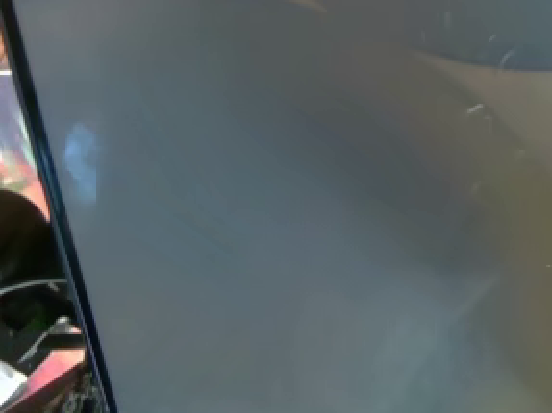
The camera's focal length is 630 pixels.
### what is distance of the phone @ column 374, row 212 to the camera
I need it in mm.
Roughly 69 millimetres from the viewpoint.

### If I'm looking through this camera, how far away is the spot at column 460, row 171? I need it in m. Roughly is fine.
I'd say 0.06 metres.

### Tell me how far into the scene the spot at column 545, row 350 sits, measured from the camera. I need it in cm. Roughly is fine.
I'd say 7 centimetres.

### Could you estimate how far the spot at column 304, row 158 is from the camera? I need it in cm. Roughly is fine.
It's 7 centimetres away.

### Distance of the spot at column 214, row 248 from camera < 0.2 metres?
yep

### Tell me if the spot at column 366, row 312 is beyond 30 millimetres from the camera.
yep

